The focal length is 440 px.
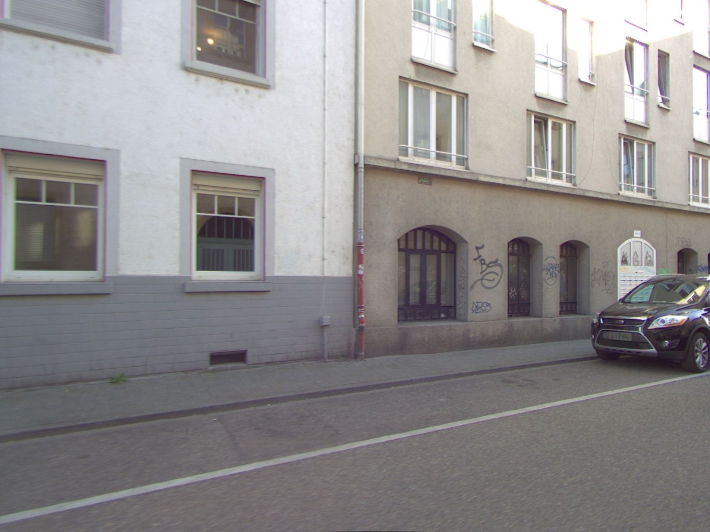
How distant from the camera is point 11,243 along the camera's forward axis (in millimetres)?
6068

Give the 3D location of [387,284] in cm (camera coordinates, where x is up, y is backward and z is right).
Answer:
(-34, -820, 63)

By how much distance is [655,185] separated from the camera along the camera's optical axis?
12.1m

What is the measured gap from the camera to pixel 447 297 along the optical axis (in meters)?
9.46

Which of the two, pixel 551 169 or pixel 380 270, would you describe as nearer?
pixel 380 270

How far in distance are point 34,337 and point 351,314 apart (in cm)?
452

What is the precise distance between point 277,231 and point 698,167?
14.3 metres

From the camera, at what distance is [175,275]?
655cm

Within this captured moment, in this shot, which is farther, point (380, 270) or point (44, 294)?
point (380, 270)

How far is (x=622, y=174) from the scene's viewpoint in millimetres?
12054

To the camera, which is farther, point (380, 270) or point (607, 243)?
point (607, 243)

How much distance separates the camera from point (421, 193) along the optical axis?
8.58m

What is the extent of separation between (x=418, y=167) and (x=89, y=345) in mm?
6037

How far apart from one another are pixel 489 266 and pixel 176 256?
619cm

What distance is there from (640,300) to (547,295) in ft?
7.42

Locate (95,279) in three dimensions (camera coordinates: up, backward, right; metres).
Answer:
(-0.18, -6.14, -3.51)

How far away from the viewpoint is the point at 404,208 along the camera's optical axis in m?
8.41

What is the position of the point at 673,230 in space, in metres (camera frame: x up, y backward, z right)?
(1.02, -12.51, 9.48)

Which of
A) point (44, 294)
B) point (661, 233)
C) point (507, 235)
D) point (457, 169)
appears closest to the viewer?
point (44, 294)

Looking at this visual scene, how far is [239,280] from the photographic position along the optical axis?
692 cm

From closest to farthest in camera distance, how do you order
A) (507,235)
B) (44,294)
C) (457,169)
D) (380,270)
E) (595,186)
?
(44,294)
(380,270)
(457,169)
(507,235)
(595,186)

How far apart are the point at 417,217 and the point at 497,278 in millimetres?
2426

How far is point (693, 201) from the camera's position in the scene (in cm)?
1313
